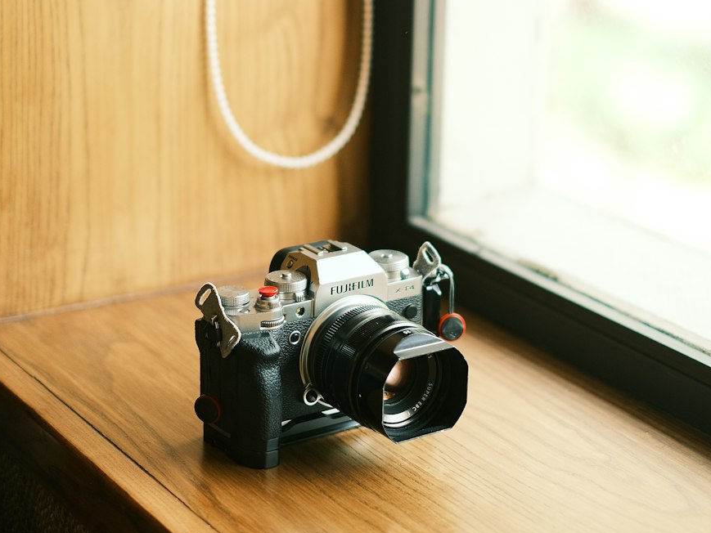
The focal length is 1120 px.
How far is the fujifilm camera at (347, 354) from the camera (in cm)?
89.0
